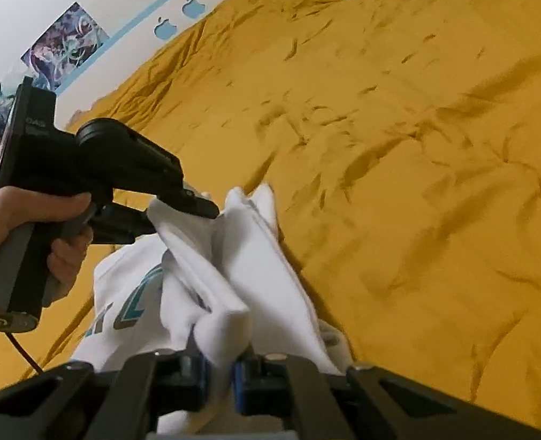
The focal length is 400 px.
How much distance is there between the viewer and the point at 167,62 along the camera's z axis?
1519mm

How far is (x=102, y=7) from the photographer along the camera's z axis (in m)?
1.666

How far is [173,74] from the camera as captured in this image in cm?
152.4

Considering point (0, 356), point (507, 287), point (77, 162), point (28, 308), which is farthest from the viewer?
point (0, 356)

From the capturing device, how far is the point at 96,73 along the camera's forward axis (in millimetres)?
1797

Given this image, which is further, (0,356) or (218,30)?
(218,30)

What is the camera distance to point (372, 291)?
192 mm

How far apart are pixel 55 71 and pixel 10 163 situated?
6.530 feet

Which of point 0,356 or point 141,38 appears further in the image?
point 141,38

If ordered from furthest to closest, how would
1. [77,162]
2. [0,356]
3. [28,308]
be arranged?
[0,356] → [77,162] → [28,308]

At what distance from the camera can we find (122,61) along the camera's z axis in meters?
1.782

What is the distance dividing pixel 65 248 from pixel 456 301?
212mm

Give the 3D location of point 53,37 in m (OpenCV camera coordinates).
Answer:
(-1.099, -0.982, 1.694)

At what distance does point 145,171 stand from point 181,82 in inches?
53.61

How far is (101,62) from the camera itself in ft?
5.828

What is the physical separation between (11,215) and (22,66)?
2109 millimetres

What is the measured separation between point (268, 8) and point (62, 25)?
1.125m

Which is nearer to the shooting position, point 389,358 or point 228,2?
point 389,358

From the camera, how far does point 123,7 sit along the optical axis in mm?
1682

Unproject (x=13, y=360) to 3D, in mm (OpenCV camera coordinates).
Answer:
(-410, 225, 512)

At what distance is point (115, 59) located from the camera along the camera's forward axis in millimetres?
1776

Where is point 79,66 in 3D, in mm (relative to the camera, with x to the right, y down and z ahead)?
(-966, -816, 1785)

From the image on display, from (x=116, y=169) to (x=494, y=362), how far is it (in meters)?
0.240
